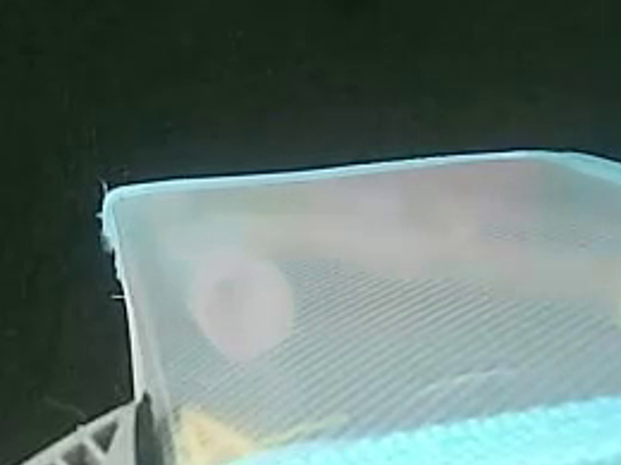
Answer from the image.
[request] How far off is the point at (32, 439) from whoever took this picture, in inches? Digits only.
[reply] 11.1
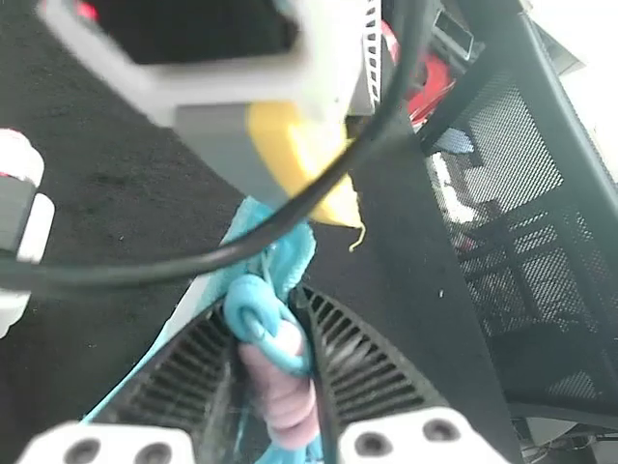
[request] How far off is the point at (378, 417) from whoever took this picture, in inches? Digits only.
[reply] 3.4
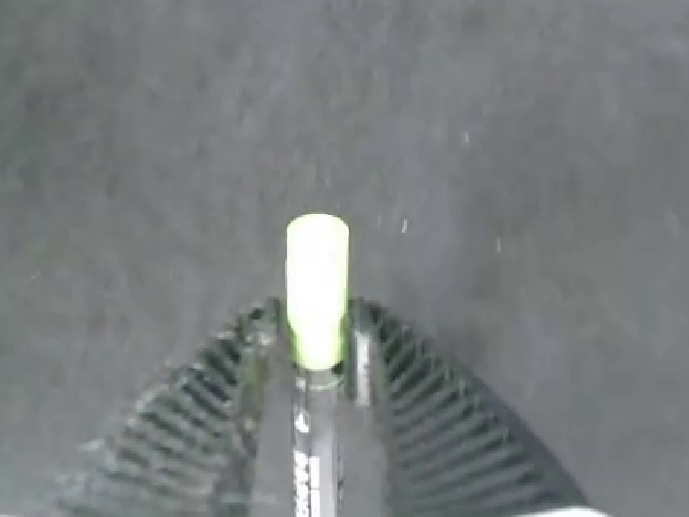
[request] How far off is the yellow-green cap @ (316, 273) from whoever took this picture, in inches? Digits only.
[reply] 4.9
